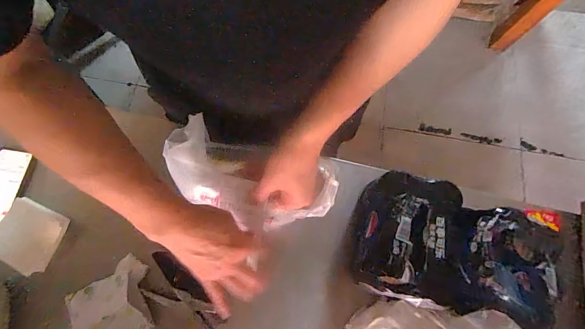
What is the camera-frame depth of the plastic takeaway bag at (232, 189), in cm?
49.0
